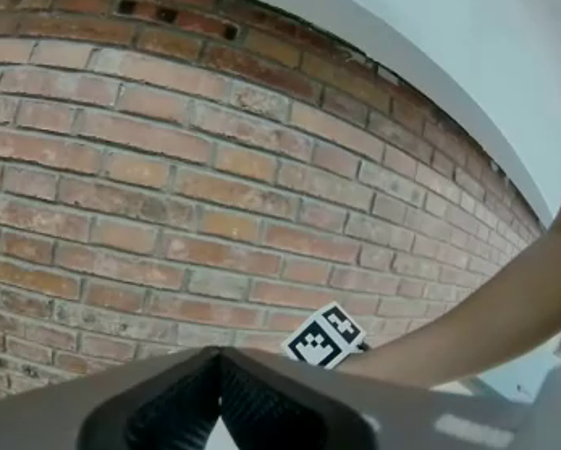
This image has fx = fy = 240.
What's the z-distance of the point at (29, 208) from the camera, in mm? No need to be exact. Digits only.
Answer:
276
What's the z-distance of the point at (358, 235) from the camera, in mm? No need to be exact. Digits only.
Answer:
555
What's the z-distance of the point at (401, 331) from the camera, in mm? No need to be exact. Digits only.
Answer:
698
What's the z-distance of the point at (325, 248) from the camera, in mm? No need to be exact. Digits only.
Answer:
524
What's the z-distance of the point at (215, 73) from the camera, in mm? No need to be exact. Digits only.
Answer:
378
